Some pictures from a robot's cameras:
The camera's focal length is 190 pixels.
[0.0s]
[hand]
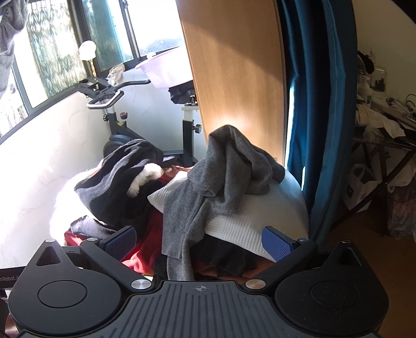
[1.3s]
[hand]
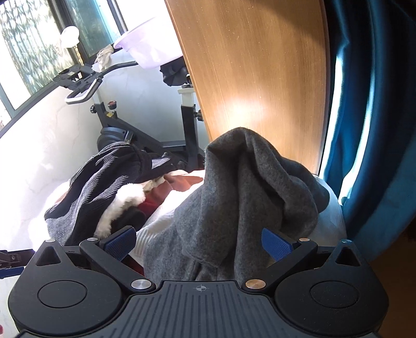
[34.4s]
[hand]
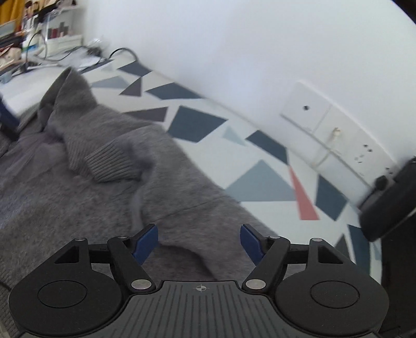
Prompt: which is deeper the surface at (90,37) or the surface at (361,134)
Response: The surface at (90,37).

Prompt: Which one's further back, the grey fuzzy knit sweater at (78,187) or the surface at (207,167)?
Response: The surface at (207,167).

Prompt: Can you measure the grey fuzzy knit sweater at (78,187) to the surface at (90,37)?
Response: 82.3 centimeters.

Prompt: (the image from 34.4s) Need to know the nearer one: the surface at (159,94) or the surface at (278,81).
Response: The surface at (278,81).

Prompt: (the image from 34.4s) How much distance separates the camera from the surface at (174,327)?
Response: 3.9 centimeters.

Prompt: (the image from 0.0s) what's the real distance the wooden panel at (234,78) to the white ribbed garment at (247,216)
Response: 44.1 centimeters.

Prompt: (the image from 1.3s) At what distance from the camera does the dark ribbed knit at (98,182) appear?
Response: 38.7 centimeters.

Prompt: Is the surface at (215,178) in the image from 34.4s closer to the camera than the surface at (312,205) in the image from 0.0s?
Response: Yes.

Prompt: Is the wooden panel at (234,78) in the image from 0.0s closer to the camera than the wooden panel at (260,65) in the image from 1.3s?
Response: No.

